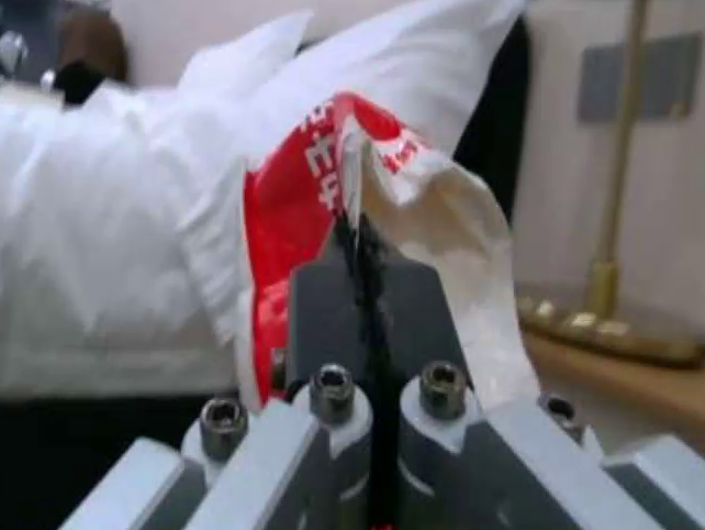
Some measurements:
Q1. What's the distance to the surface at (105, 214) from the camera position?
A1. 22.0 inches.

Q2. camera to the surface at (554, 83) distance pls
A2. 39.8 inches.

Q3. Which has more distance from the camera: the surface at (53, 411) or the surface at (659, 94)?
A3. The surface at (659, 94).

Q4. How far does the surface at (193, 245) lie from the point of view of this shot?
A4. 22.9 inches.

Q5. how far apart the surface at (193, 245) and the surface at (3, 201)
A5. 7.7 inches.

